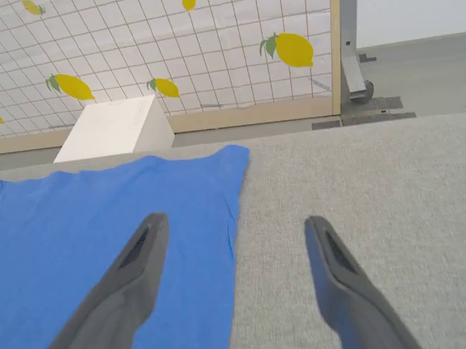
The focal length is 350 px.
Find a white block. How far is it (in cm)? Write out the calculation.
Pixel: (121, 127)
Opposite edges: (68, 135), (167, 120)
Size in the image = sqrt((167 - 68)^2 + (135 - 120)^2) = 100 px
Actual size ≈ 26.4 cm
Depth = focal length * actual size / size in the image = 350 * 26.4 / 100 = 92.4 cm
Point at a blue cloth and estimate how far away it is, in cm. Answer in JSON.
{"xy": [48, 226], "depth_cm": 38.2}
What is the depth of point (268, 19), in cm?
74.7
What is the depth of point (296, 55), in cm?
80.1
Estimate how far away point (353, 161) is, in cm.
34.5
